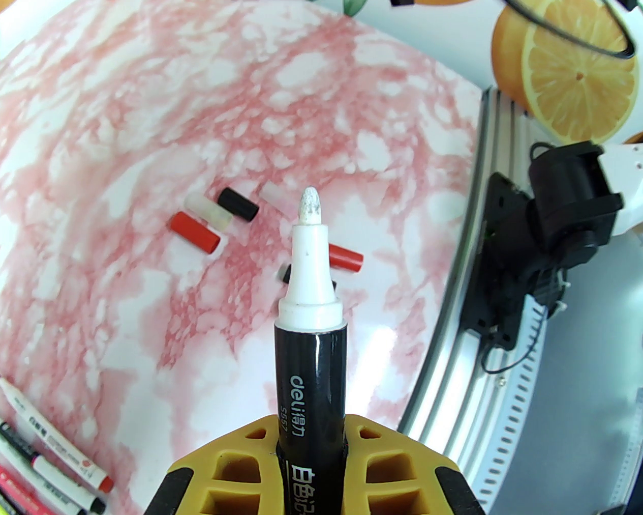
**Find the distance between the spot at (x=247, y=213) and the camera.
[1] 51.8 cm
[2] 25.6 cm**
2

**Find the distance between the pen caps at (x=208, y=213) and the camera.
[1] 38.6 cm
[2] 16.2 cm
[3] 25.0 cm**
3

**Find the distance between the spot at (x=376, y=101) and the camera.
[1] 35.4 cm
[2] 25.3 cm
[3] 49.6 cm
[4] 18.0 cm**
1

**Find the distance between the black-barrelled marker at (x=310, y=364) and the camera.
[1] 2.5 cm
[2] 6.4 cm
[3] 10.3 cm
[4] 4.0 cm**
2

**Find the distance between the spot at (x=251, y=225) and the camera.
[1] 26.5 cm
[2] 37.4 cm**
1

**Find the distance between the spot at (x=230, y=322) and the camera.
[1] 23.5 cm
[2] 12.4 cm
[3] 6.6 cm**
1

